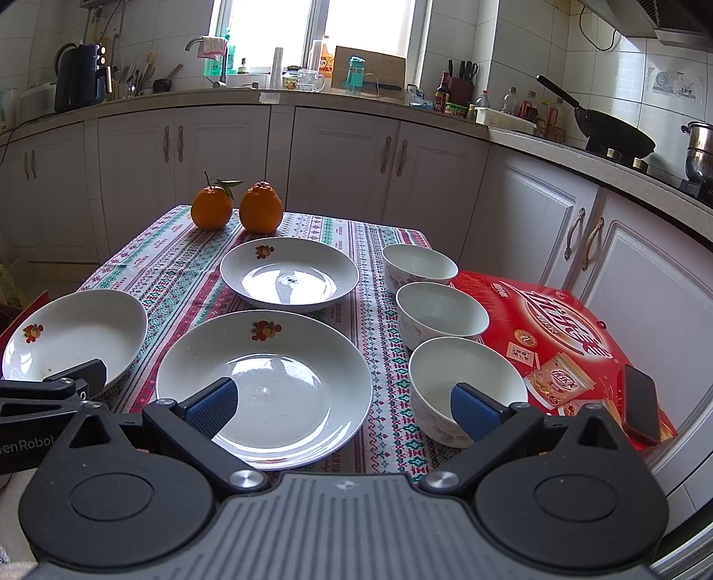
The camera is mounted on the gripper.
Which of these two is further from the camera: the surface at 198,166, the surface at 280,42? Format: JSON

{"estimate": "surface at 280,42"}

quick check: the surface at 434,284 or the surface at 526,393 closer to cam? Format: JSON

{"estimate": "surface at 526,393"}

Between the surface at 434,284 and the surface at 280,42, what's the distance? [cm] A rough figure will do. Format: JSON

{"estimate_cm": 165}

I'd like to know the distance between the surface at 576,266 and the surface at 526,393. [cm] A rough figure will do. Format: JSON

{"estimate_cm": 64}

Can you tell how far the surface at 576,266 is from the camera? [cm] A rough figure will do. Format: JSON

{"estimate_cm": 69}

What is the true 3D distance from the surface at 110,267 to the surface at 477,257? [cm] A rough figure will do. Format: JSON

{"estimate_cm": 122}

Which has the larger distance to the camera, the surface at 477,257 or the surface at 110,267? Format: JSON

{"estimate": "surface at 477,257"}

